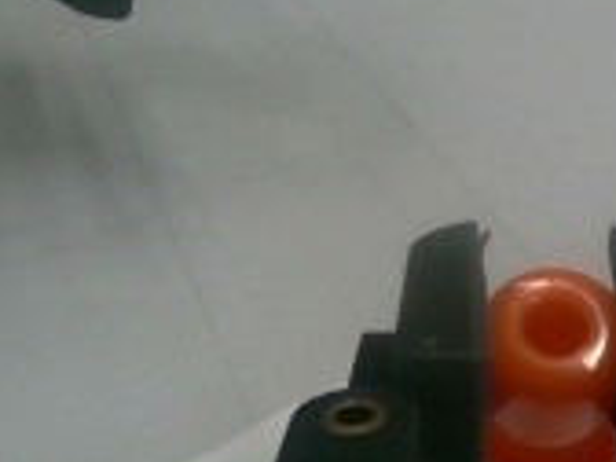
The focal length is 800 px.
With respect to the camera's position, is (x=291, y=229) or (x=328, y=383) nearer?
(x=328, y=383)

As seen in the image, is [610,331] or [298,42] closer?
[610,331]

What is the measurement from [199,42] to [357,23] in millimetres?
69

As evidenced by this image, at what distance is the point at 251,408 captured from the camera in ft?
0.700

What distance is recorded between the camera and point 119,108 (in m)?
0.336

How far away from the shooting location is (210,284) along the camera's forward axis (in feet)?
0.824

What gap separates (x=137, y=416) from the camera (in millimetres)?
219

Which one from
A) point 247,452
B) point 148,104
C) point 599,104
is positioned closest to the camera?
point 247,452

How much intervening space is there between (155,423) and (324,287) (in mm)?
60

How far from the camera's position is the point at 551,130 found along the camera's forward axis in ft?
0.906

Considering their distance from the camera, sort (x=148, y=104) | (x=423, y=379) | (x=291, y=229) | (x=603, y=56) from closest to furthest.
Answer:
(x=423, y=379)
(x=291, y=229)
(x=603, y=56)
(x=148, y=104)

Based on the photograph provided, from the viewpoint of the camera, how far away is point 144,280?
0.848ft

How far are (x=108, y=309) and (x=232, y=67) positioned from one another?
13.4cm

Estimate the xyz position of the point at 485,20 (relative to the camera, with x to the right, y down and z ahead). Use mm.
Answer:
(78, -93, 343)

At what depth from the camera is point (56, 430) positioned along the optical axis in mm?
221

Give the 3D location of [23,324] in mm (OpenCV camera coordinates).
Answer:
(-80, 27, 254)

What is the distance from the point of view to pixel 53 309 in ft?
0.840

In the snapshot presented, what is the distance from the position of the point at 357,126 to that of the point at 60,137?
113mm

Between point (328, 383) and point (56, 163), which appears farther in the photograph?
point (56, 163)

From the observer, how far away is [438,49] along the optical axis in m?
0.330

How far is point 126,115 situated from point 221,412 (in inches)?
6.13

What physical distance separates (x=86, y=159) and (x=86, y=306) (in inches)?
3.03

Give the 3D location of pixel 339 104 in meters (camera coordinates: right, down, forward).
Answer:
(0.013, -0.049, 0.313)
